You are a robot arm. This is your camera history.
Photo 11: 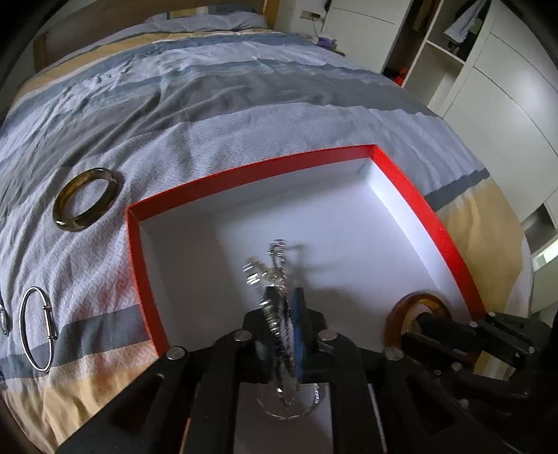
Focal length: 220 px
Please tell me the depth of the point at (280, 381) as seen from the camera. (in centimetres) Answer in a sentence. The point at (280, 381) sits 10.6 cm from the camera.
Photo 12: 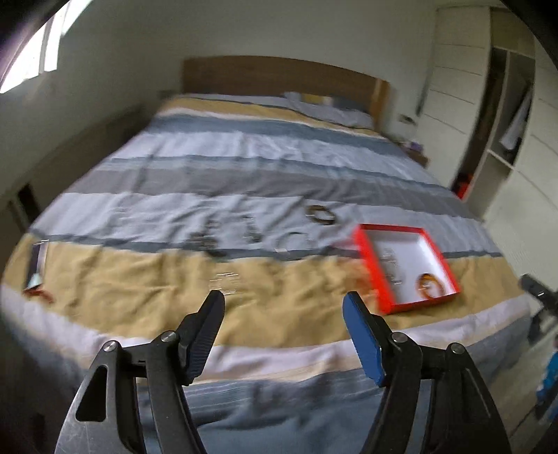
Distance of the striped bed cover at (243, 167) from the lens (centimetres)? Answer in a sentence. The striped bed cover at (243, 167) appears at a camera distance of 65.5 cm.
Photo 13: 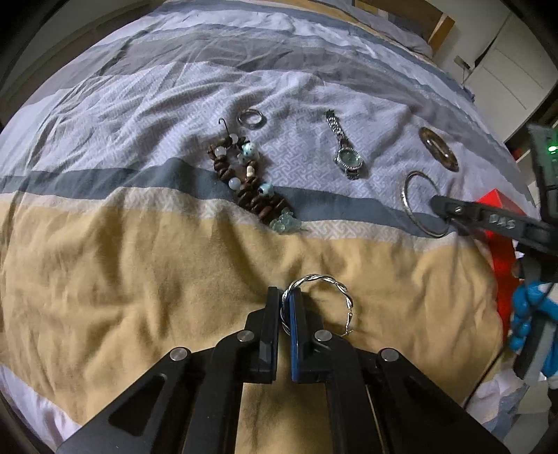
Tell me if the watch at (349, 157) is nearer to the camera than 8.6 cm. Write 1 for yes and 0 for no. 0
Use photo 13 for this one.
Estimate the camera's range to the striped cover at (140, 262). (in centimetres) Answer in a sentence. The picture puts the striped cover at (140, 262) at a depth of 10.3 cm.
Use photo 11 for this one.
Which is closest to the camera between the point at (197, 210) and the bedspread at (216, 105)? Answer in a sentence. Between the bedspread at (216, 105) and the point at (197, 210), the nearer to the camera turns out to be the point at (197, 210).
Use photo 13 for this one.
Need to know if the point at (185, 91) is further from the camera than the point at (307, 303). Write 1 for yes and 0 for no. 1
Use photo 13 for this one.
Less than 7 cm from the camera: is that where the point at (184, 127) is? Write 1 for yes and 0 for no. 0
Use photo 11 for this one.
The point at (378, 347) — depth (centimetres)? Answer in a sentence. The scene depth at the point at (378, 347) is 12.6 cm.
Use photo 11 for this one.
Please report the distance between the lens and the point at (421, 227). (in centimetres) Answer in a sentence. Along the camera's viewing axis, the point at (421, 227) is 16.2 cm out.
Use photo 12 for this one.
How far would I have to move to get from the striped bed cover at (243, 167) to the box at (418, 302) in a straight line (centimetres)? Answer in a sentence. The straight-line distance between the striped bed cover at (243, 167) and the box at (418, 302) is 60.3 cm.
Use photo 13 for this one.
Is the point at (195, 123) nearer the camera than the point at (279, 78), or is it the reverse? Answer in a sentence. Between the point at (195, 123) and the point at (279, 78), the one more in the foreground is the point at (195, 123).
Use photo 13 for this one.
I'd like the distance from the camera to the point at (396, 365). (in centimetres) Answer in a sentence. Seen from the camera, the point at (396, 365) lies at a depth of 5.5 cm.
